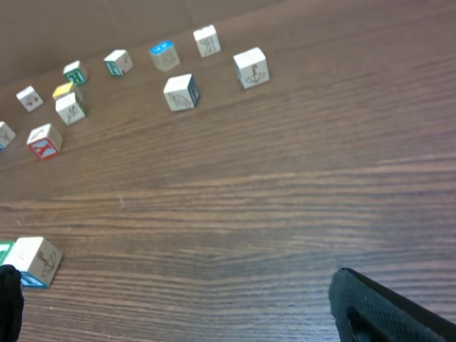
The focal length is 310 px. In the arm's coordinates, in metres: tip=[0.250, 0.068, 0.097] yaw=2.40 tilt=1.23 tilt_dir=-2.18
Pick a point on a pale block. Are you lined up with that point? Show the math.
Pale block: at (35, 256)
Going straight down, the gripper lands: below the image
Gap right in the image ≈ -0.156 m
Gap up in the image ≈ 0.079 m
Image right, in the arm's axes = (cos(yaw), sin(yaw)) = (cos(2.40), sin(2.40)) = (-0.737, 0.675)
Image up, in the arm's axes = (-sin(yaw), cos(yaw)) = (-0.675, -0.737)
Move = gap right · image right + gap up · image up = -0.156 · (-0.737, 0.675) + 0.079 · (-0.675, -0.737) = (0.062, -0.164) m
Target = tip + move = (0.250, 0.068) + (0.062, -0.164) = (0.312, -0.096) m
Length of the move = √(0.062² + (-0.164)²) = 0.175 m
Lined up (within 0.02 m)? 0.175 ≥ 0.02, so no
